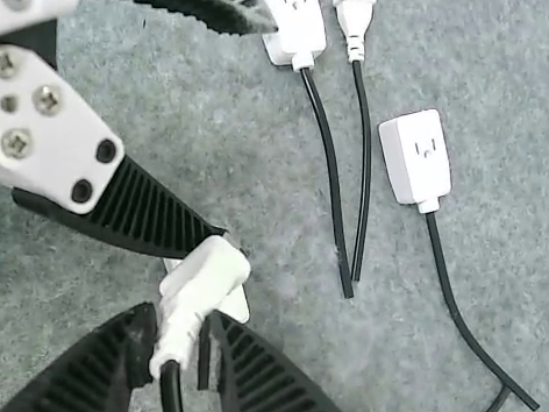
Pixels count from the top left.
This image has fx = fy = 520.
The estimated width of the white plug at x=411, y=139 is 3.3 cm.
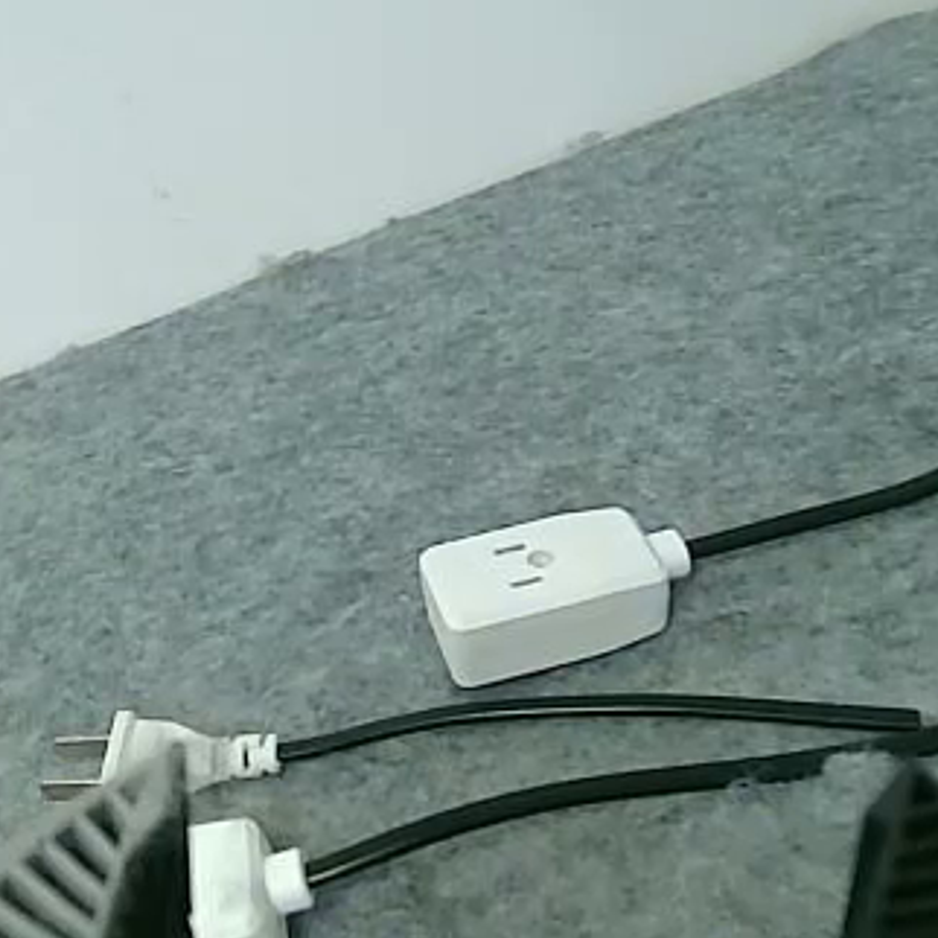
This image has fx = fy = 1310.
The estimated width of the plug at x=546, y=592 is 3.2 cm.
